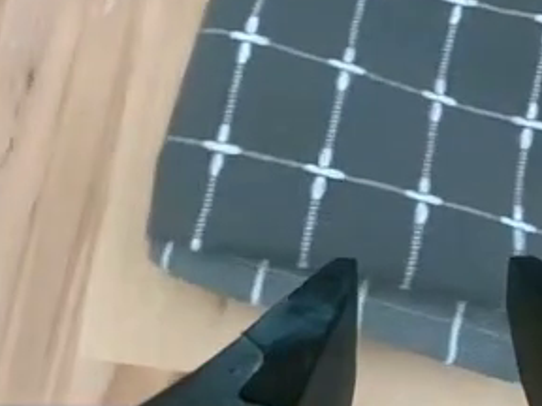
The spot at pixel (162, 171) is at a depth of 205 mm.
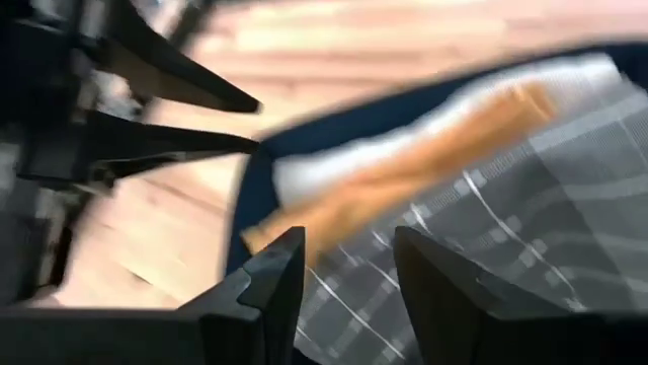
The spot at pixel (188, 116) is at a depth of 567 mm.
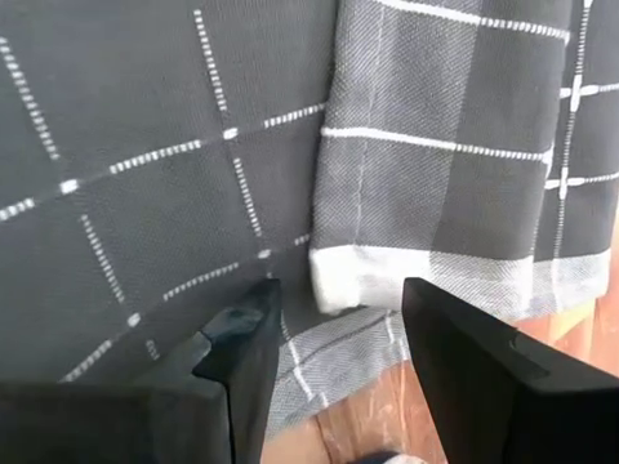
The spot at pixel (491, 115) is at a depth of 122 mm.
